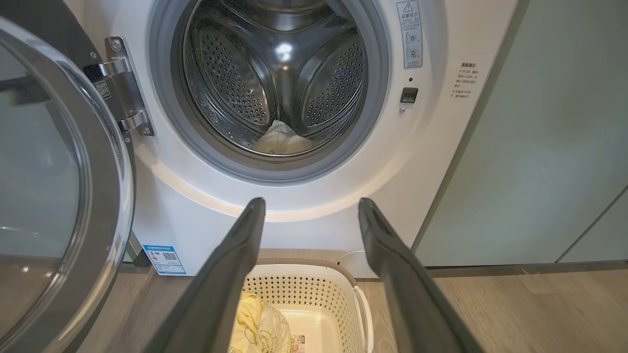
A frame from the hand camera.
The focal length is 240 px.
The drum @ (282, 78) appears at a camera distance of 39.9 cm.
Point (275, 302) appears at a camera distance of 54.8 cm.
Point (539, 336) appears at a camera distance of 52.8 cm.
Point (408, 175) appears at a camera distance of 41.0 cm.
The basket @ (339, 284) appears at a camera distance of 49.1 cm.
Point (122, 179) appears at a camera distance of 23.3 cm.
